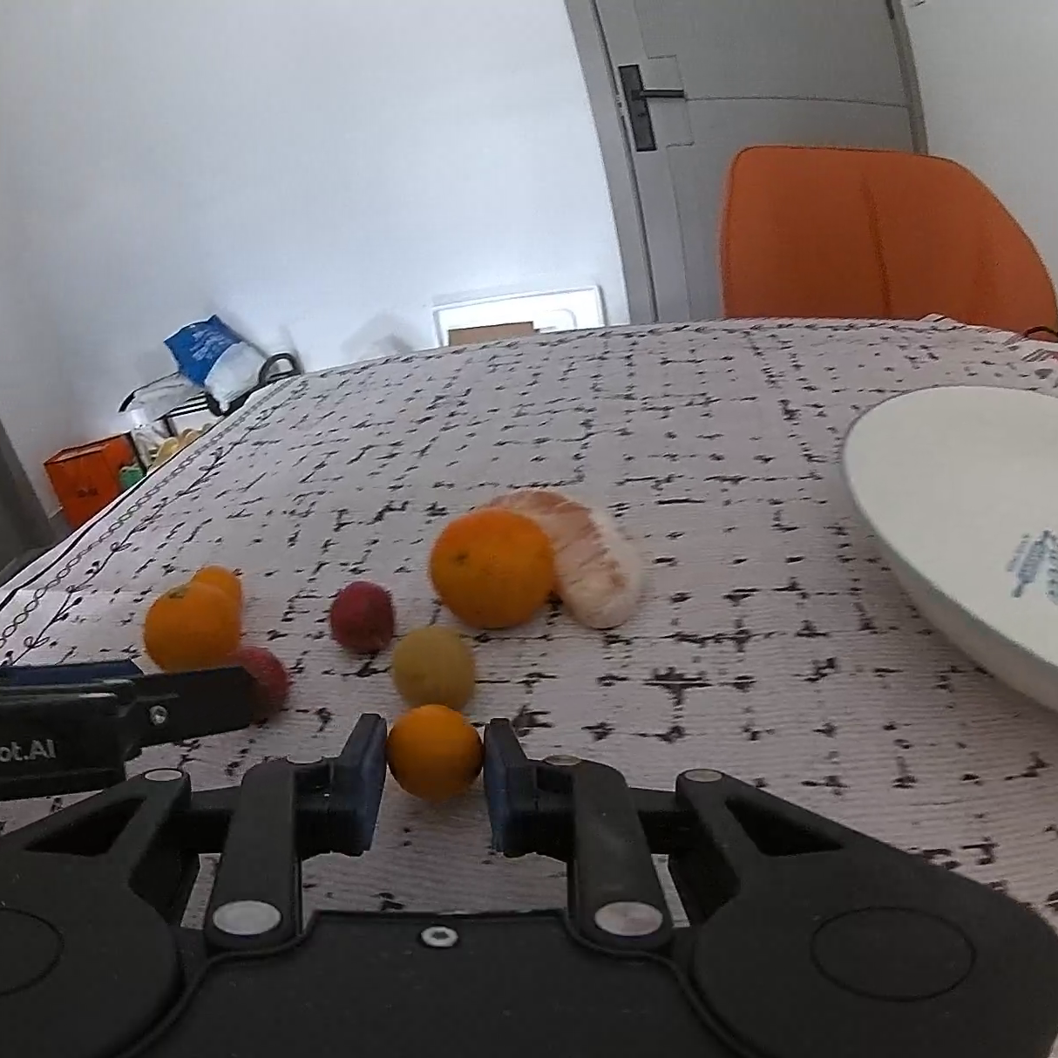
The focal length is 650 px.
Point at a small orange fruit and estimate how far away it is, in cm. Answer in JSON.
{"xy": [491, 564], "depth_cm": 20.9}
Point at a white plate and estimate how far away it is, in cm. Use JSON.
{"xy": [985, 493], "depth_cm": 19.8}
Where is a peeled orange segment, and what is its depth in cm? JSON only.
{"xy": [597, 564], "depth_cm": 21.9}
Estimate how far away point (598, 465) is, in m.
0.298
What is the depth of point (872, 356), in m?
0.341
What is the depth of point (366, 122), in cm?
143.2
